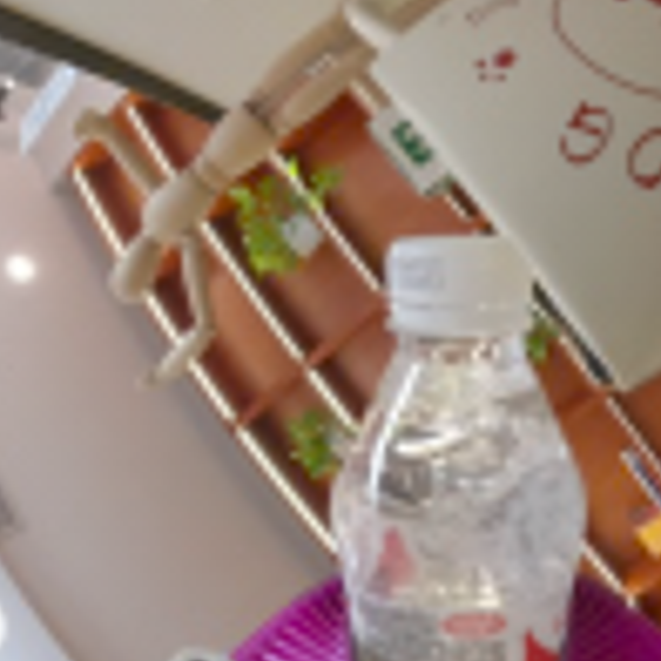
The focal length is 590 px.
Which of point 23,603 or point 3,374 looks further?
point 3,374

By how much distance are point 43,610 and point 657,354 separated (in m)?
1.87

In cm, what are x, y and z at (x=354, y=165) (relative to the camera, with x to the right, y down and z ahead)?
(8.2, -69.1, 241.5)

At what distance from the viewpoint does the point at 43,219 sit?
2.66 metres

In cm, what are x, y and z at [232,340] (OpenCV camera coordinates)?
(-45.9, 4.5, 271.8)

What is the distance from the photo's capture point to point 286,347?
2.45 meters

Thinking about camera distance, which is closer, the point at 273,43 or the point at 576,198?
the point at 576,198

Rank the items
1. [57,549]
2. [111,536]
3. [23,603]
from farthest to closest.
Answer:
1. [111,536]
2. [57,549]
3. [23,603]

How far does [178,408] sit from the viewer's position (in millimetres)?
2603

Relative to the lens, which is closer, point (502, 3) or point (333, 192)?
point (502, 3)

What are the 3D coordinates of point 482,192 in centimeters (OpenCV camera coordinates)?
(2.1, -2.0, 7.9)

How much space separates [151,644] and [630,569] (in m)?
2.00

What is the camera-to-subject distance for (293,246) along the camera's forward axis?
2355mm

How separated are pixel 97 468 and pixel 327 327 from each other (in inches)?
44.50

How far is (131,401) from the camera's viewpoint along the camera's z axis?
2.41 m

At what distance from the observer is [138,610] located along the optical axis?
1752 millimetres

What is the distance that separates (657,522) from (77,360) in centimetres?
251.0

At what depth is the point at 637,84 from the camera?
0.07 metres

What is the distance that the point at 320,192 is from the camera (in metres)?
2.31

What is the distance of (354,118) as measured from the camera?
2393mm

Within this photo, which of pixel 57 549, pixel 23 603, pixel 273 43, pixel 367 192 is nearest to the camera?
pixel 273 43

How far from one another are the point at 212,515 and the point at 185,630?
564mm

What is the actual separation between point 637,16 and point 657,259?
0.125ft
